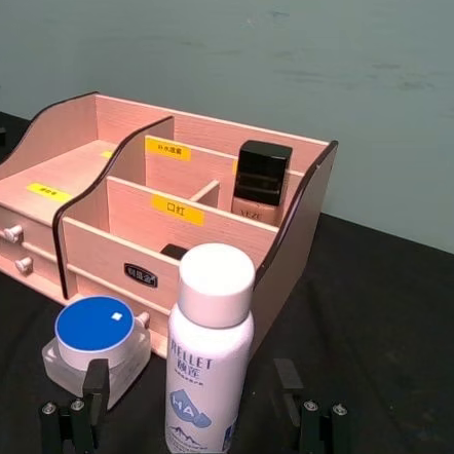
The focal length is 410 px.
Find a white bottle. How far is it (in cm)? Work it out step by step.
Pixel: (210, 328)
Endpoints: (168, 347), (248, 351)
Size in pixels = √((248 − 168)² + (351 − 347)²) = 80 px
Actual size ≈ 3.9 cm
Depth = focal length × actual size / size in pixels = 410 × 3.9 / 80 = 20.0 cm
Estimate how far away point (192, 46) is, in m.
0.543
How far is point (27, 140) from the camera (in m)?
0.405
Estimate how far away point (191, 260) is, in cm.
18.9
